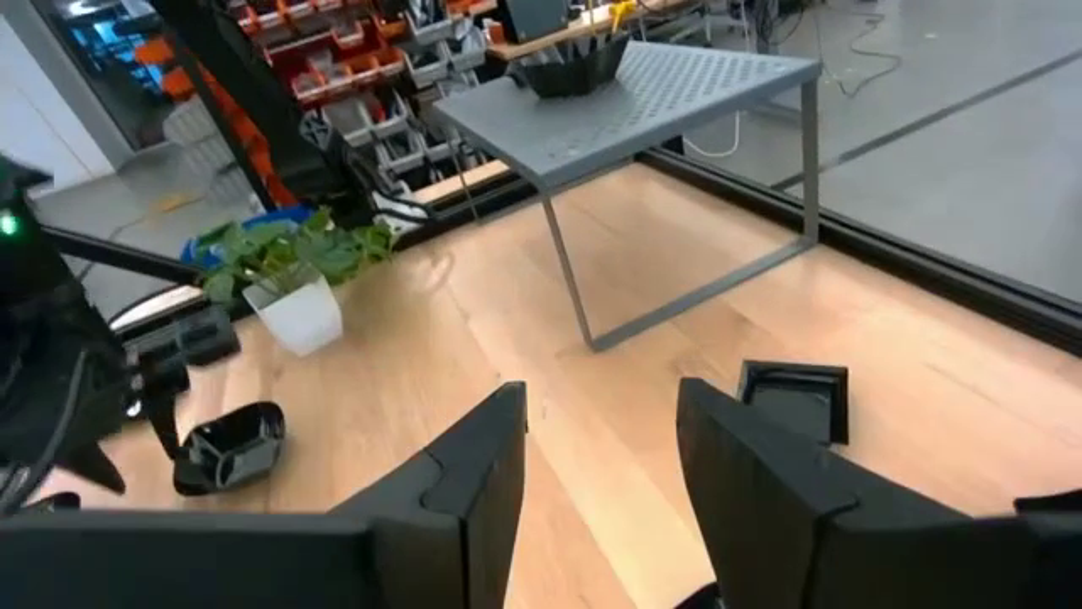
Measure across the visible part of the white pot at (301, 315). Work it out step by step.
Actual span ≈ 6.4 cm
Opposite edges: (267, 326), (332, 293)
Apparent span = √((332 - 267)² + (326 - 293)²) = 73 px
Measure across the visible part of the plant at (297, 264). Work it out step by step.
Actual span ≈ 6.4 cm
Opposite edges: (290, 222), (301, 287)
Apparent span = √((301 - 290)² + (287 - 222)²) = 66 px
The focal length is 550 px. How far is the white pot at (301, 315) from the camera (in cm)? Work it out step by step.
Depth = focal length × actual span / apparent span = 550 × 6.4 / 73 = 48.2 cm
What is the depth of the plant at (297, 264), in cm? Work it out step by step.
Depth = focal length × actual span / apparent span = 550 × 6.4 / 66 = 53.3 cm
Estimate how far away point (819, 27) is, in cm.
381.0
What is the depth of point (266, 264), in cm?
49.2
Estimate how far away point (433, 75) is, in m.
2.043
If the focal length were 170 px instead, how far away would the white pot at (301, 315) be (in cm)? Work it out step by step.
Depth = focal length × actual span / apparent span = 170 × 6.4 / 73 = 14.9 cm
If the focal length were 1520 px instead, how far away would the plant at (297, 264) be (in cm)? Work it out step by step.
Depth = focal length × actual span / apparent span = 1520 × 6.4 / 66 = 147.4 cm
